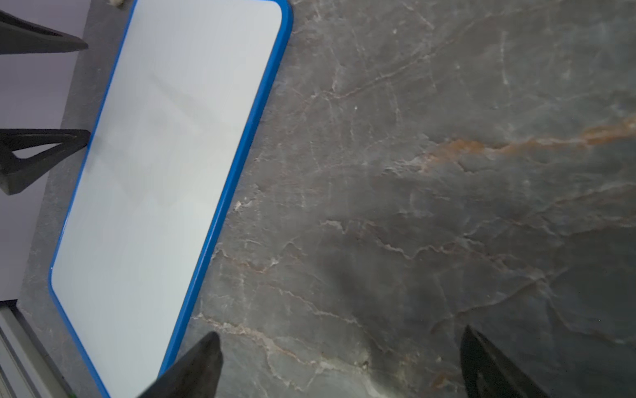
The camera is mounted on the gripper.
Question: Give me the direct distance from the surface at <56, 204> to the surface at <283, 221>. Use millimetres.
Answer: 311

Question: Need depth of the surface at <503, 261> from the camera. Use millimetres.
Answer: 99

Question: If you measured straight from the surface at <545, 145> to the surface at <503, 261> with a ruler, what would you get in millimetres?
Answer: 43

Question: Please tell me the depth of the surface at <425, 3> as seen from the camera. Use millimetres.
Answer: 125

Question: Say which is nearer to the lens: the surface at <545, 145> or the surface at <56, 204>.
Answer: surface at <545, 145>

